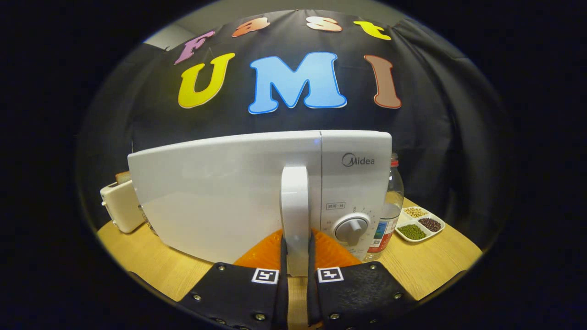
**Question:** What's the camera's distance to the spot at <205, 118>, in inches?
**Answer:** ~18.5 inches

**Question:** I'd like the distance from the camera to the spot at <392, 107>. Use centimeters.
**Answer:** ~44.4 centimeters

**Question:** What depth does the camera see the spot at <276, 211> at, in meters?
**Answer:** ~0.129 meters

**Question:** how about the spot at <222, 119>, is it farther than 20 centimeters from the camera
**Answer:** Yes

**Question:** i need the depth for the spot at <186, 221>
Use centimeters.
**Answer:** ~14.0 centimeters

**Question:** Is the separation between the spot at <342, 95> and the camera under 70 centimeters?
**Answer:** Yes

